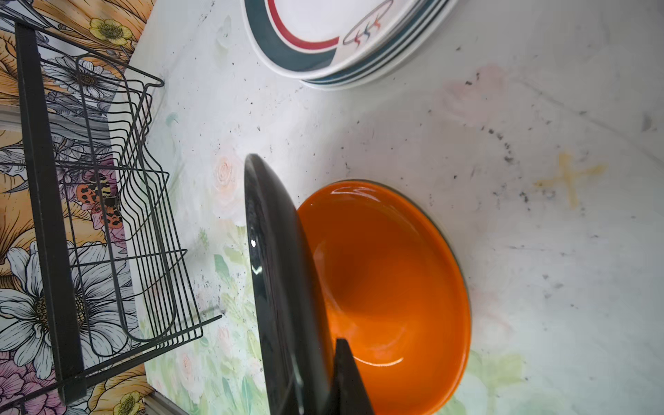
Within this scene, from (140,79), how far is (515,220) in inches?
25.41

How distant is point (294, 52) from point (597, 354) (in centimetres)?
25.0

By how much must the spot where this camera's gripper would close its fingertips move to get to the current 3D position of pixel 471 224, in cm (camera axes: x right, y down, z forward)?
(9.3, -4.8, 5.2)

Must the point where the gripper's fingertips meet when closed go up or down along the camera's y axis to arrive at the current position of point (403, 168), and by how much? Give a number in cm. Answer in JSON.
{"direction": "up", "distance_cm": 8.5}

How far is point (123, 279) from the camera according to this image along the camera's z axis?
2.203 ft

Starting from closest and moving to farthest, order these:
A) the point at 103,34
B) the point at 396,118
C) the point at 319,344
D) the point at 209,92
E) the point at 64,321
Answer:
the point at 319,344
the point at 396,118
the point at 64,321
the point at 209,92
the point at 103,34

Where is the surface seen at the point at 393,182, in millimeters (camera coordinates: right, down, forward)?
(51, -26, 174)

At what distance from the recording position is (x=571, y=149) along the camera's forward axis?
0.118 meters

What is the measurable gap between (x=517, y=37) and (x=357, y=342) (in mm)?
201

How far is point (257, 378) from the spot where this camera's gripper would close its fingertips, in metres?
0.268

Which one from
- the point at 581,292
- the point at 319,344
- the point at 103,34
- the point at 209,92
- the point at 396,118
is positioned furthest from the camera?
the point at 103,34

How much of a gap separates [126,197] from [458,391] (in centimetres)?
76.6

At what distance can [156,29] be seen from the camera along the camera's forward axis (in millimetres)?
405

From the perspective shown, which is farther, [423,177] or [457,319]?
[423,177]

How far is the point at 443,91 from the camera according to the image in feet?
0.492

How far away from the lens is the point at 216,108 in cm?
31.1

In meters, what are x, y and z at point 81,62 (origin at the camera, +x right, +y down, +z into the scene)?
(-0.509, -0.309, 0.486)

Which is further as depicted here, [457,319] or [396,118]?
[396,118]

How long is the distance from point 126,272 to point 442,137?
865 mm

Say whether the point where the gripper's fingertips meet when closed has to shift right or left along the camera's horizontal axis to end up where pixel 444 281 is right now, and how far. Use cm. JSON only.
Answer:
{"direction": "right", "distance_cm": 6.8}

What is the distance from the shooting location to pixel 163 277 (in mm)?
492

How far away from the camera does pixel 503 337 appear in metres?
0.141

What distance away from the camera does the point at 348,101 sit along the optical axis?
19.2 cm

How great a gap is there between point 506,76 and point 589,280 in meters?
0.110

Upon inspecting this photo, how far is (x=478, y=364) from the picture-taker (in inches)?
5.92

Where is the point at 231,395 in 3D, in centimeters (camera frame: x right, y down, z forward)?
(-14.0, 24.5, 34.8)
